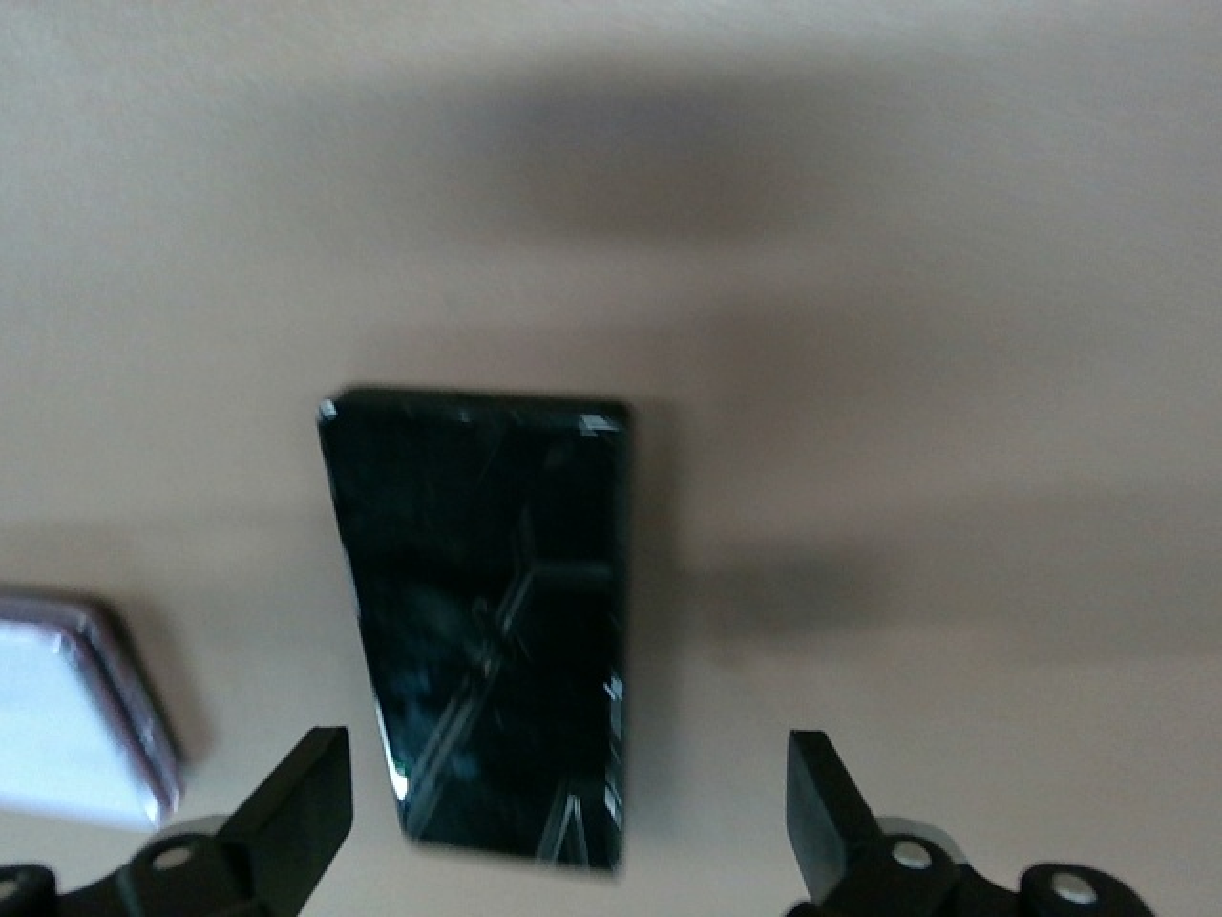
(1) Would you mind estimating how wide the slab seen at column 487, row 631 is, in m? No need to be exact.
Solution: 0.07
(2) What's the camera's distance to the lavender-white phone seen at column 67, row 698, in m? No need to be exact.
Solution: 0.22
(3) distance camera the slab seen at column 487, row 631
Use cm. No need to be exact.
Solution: 19
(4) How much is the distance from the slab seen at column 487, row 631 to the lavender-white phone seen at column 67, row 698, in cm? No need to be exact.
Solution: 13
